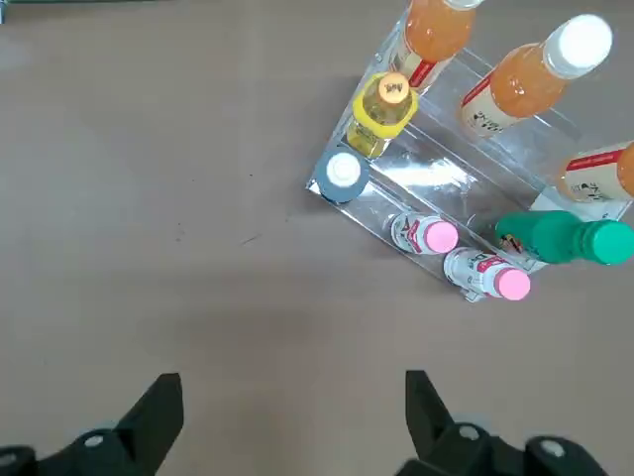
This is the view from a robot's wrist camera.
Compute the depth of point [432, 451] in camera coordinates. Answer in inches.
3.6 inches.
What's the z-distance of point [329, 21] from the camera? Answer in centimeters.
65.0 centimeters.
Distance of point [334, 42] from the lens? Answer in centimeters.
65.2 centimeters.
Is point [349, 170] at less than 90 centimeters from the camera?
Yep.
